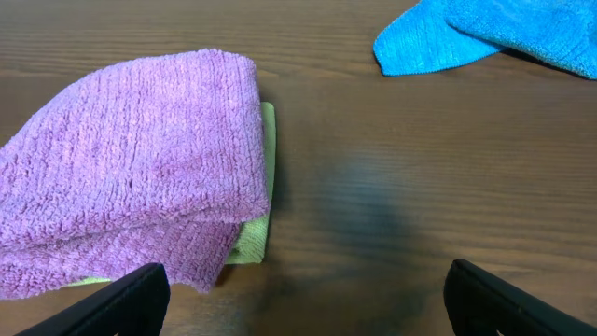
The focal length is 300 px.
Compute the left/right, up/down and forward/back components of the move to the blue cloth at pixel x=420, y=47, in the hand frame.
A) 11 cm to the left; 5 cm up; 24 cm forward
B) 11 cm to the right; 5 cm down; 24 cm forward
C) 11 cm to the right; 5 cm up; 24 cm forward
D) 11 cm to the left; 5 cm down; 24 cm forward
C) 11 cm to the right; 5 cm up; 24 cm forward

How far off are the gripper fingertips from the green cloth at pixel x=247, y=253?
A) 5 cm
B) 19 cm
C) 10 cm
C) 10 cm

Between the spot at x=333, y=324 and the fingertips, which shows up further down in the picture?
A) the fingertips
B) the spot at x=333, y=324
B) the spot at x=333, y=324

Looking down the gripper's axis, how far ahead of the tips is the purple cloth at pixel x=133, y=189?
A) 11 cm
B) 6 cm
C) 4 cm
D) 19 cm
B) 6 cm

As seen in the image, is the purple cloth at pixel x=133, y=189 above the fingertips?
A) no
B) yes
B) yes

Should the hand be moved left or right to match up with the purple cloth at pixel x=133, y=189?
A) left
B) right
A) left

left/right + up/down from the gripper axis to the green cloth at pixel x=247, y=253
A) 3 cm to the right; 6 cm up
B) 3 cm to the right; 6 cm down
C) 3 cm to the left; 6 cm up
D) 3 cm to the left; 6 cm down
D) 3 cm to the left; 6 cm down

